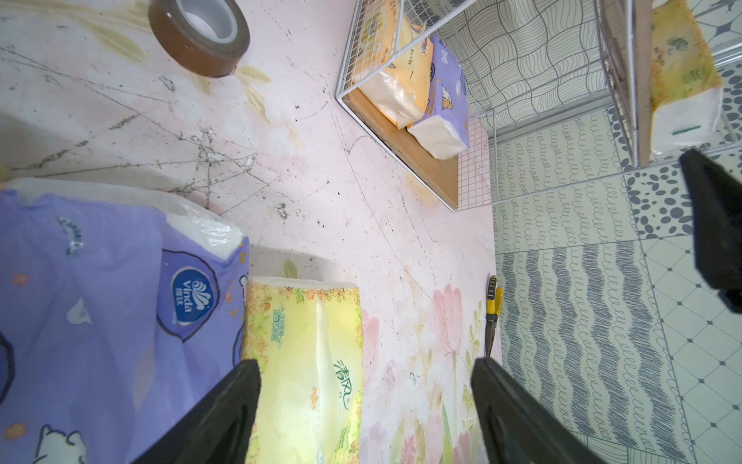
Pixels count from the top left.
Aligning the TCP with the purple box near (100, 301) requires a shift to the left.
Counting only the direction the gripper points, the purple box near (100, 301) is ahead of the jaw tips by 0.7 inches.
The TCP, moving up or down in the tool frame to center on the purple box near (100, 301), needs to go 0.6 inches up.
